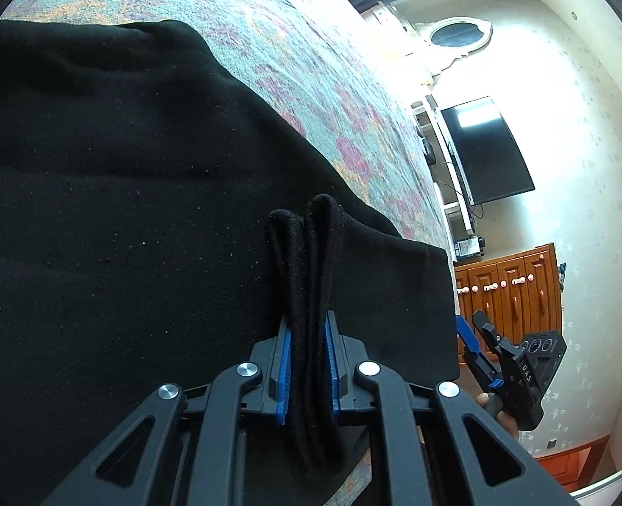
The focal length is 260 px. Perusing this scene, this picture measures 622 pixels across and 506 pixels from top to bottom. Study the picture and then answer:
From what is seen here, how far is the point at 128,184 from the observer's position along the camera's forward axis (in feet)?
0.277

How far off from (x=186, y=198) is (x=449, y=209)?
187.1cm

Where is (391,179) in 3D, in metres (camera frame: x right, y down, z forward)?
(0.133, -0.121, 0.404)

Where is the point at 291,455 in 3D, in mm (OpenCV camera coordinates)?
(-10, 110, 110)

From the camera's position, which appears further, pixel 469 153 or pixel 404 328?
pixel 469 153

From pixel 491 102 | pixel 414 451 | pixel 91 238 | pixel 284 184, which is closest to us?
pixel 414 451

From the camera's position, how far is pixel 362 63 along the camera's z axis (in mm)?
540

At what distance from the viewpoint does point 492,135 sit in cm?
149.9

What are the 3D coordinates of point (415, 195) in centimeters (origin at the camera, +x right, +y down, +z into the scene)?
(23.1, -12.6, 53.2)

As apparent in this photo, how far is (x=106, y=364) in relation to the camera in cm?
6.7

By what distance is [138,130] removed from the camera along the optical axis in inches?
3.39

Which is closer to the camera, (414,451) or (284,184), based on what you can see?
(414,451)

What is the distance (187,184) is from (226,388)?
0.088 m

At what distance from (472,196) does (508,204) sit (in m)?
0.366

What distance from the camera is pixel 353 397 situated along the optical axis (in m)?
0.069

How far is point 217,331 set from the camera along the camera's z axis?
0.354 feet

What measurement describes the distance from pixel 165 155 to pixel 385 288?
198 millimetres

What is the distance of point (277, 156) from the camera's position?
0.487 ft

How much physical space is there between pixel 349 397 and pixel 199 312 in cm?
7.1

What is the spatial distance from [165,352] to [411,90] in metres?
2.538

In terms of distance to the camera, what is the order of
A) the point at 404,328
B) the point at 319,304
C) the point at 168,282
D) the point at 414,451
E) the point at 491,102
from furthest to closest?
the point at 491,102 → the point at 404,328 → the point at 319,304 → the point at 168,282 → the point at 414,451

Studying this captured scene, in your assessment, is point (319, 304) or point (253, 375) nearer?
point (253, 375)

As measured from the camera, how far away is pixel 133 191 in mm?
86
